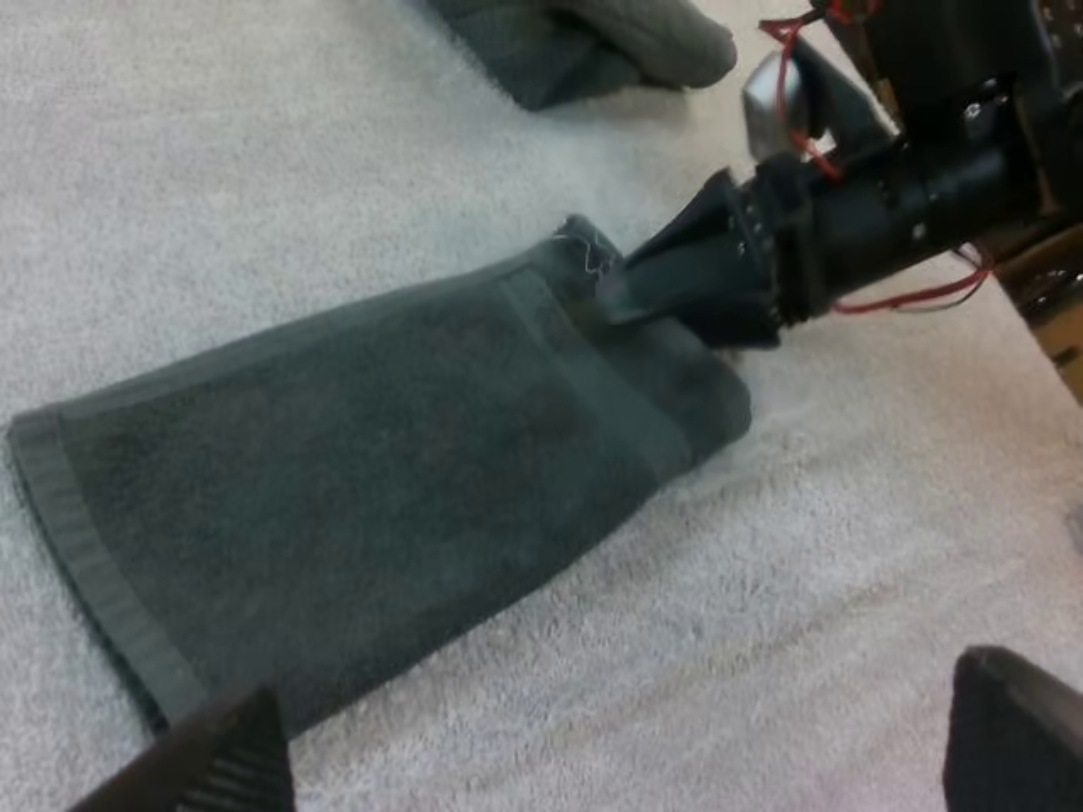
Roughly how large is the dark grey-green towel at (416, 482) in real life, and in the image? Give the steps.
True size: about 29.2 cm
Edges: (80, 603), (730, 370)
Size in pixels = sqrt((730 - 80)^2 + (603 - 370)^2) = 690 px
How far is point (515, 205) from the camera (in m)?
0.511
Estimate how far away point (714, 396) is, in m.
0.482
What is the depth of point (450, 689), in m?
0.380
